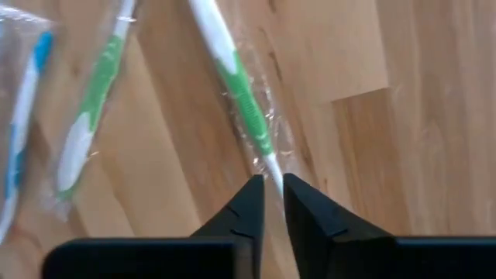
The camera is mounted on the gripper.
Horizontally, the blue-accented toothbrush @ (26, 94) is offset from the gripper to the left.
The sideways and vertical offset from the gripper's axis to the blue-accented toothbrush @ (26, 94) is 15.5 cm to the left and 2.7 cm up.
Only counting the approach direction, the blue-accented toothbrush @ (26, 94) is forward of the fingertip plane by 6.2 cm.
